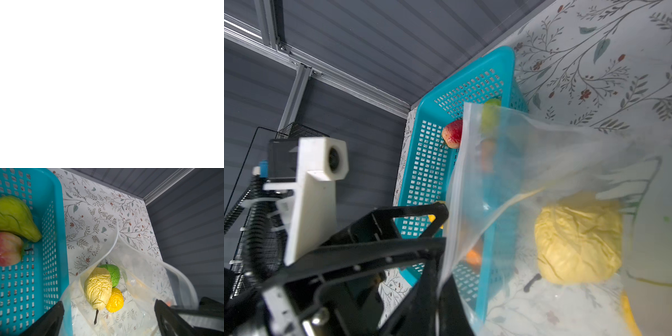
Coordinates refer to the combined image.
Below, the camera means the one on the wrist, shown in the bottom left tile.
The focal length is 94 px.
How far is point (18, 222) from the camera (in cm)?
17.5
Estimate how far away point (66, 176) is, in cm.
32.5
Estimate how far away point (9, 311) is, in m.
0.18
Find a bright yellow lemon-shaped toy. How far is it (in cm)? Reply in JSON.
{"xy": [115, 300], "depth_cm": 24.1}
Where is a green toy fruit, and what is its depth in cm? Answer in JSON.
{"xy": [113, 274], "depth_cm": 25.6}
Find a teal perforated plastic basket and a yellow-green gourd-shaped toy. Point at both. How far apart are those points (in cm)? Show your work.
Teal perforated plastic basket: pixel (50, 255), depth: about 18.7 cm
Yellow-green gourd-shaped toy: pixel (11, 217), depth: about 16.6 cm
Difference across the image: about 8.4 cm
Depth difference = 18.7 - 16.6 = 2.1 cm
Distance = sqrt(difference across the image^2 + depth difference^2) = sqrt(8.4^2 + 2.1^2) = 8.7 cm
